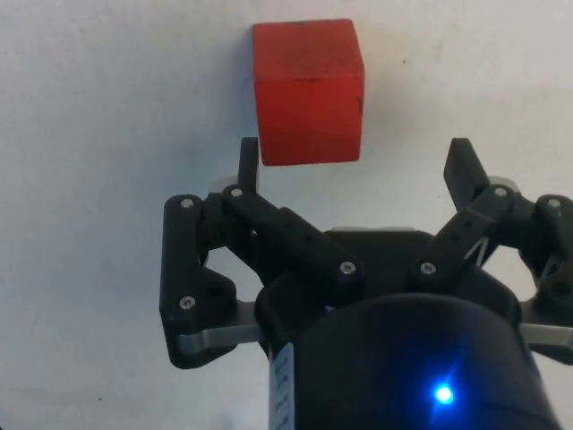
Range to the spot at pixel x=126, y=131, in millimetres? Depth: 309 millimetres.
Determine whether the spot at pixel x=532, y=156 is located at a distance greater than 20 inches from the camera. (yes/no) no
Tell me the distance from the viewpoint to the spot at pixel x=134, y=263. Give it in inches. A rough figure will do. I'd say 15 inches.
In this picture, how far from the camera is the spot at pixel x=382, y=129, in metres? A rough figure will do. About 0.32 metres.
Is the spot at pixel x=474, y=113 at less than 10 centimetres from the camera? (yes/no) no
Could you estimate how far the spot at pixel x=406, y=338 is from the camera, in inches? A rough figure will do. Its depth is about 4 inches.
